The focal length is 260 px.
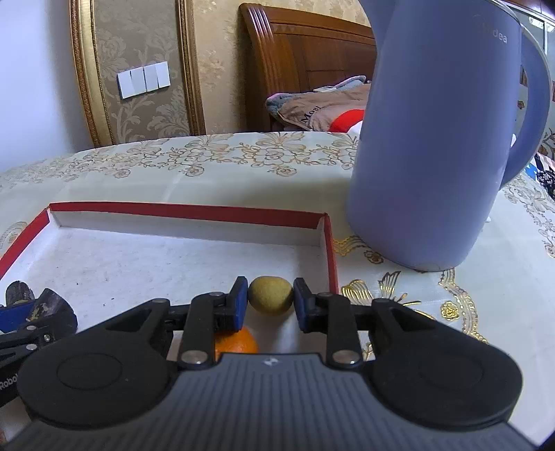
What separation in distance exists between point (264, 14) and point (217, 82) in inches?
14.37

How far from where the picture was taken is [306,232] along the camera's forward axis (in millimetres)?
211

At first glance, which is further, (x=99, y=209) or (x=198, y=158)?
(x=198, y=158)

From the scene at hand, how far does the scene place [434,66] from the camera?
12.3 centimetres

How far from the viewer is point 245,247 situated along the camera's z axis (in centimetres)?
22.0

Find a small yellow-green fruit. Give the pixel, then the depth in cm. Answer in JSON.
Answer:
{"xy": [271, 295], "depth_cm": 12.9}

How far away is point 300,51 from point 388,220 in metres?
1.089

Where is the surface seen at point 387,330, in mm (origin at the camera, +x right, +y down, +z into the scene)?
(35, 33, 67)

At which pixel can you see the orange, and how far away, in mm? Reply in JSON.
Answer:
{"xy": [238, 342], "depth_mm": 110}

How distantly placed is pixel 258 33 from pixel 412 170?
3.161 ft

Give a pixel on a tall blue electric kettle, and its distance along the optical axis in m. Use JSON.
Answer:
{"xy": [437, 139], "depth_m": 0.147}

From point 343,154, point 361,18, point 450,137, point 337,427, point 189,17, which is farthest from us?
point 361,18

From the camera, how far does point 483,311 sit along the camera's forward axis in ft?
0.507

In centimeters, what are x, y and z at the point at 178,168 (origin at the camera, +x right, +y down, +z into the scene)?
(-13.2, -7.4, 35.0)

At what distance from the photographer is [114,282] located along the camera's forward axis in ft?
0.629

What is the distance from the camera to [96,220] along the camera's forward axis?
9.29 inches

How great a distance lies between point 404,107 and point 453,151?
0.155 ft

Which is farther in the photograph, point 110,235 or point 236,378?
point 110,235

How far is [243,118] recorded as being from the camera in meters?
1.081

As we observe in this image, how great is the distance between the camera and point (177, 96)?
80.5 cm

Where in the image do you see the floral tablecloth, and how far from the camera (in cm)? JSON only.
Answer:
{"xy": [208, 173], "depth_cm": 33.1}
